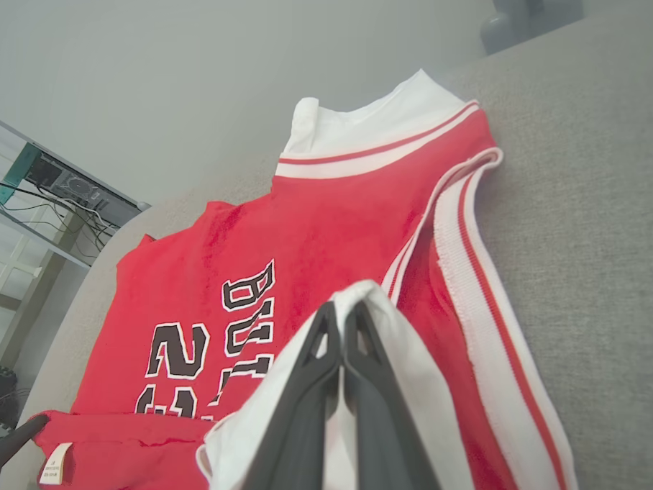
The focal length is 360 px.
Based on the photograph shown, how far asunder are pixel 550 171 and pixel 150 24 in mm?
643

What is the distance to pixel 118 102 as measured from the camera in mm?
739

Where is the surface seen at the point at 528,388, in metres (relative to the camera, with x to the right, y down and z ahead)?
(0.067, 0.048, 0.112)

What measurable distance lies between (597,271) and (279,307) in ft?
0.503

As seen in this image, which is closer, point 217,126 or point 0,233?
point 217,126

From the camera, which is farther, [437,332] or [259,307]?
[259,307]

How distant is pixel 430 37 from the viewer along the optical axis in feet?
1.651

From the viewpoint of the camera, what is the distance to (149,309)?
1.048 ft

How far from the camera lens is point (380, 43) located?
52.7 cm

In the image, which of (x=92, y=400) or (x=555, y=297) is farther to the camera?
(x=92, y=400)

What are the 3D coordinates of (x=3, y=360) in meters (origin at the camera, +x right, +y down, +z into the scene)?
(-1.729, 0.616, 1.839)

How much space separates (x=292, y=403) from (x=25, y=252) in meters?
2.604

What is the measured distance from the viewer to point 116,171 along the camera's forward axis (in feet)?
3.112

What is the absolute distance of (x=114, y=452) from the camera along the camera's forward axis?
0.231 metres

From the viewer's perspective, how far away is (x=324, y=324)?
0.090 m

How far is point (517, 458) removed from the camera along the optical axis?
4.04 inches

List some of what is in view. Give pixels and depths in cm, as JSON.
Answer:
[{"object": "grey post", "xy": [524, 13], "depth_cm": 44.5}, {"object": "garment", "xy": [309, 244], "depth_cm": 21.4}]

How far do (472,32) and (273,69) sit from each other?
0.303 m
